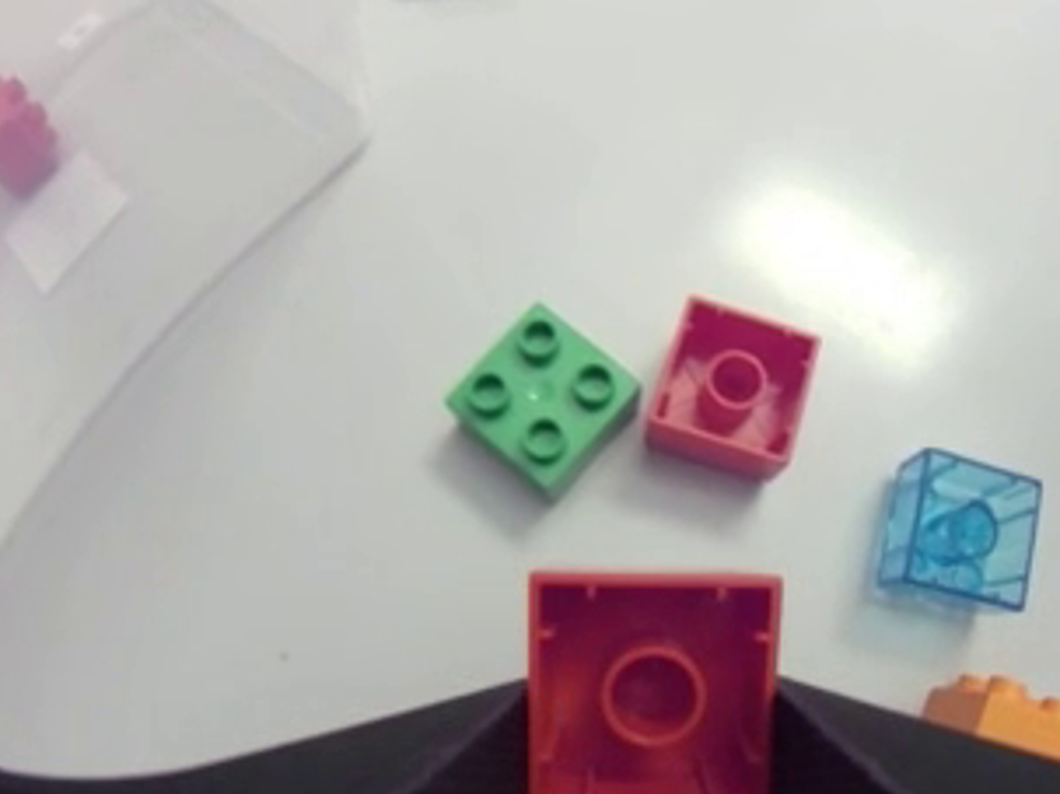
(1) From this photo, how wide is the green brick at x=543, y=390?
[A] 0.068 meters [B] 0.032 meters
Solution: [B]
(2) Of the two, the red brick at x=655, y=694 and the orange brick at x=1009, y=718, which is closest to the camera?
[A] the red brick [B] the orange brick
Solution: [A]
